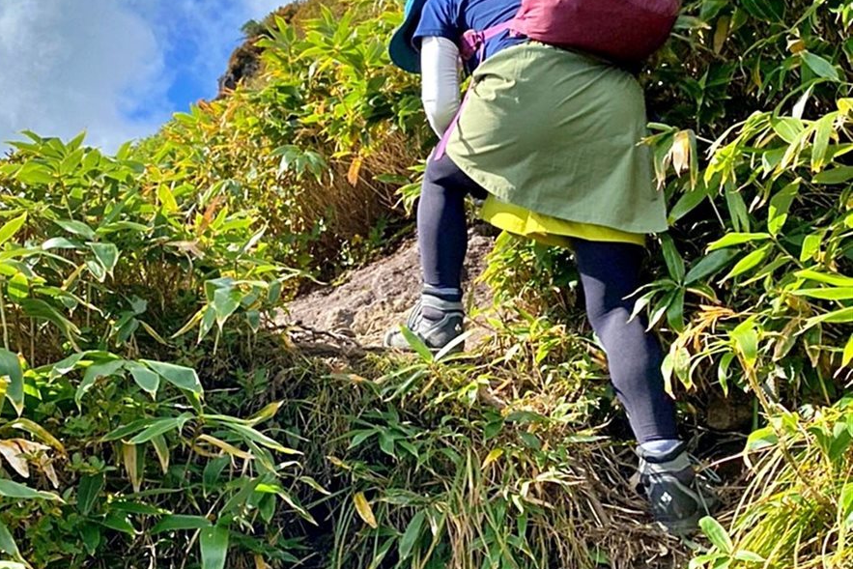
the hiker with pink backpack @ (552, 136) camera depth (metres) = 2.22
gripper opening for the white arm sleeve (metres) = 0.09
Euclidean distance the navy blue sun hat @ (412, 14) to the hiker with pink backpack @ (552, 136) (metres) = 0.59
